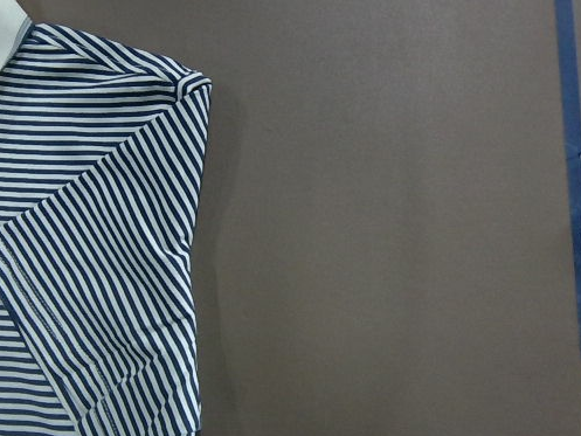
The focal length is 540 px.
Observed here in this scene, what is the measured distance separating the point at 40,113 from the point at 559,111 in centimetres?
31.5

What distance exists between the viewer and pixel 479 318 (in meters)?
0.312

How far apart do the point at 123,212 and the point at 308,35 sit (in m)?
0.156

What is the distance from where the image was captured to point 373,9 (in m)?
0.334

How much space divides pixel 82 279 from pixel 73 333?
32 mm

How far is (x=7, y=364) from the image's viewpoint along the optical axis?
316 mm

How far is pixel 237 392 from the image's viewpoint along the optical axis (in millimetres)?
314

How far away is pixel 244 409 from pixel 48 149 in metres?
0.201

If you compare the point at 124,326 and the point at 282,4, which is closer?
the point at 124,326

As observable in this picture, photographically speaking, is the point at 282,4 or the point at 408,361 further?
the point at 282,4

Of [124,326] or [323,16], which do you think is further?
[323,16]

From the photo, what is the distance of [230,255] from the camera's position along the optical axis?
0.324 metres

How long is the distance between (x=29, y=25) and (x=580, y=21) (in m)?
0.337

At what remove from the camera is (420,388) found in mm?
309

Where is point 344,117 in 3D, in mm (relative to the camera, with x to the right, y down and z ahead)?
(32, -61, 329)

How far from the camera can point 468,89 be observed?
326 millimetres

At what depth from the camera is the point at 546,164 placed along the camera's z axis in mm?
319

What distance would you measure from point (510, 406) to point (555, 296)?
0.218 feet

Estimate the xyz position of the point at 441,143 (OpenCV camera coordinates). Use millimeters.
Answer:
(88, -44, 324)

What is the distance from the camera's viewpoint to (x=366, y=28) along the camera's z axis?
0.333 m

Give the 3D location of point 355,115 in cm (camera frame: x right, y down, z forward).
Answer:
(3.9, -6.2, 32.8)
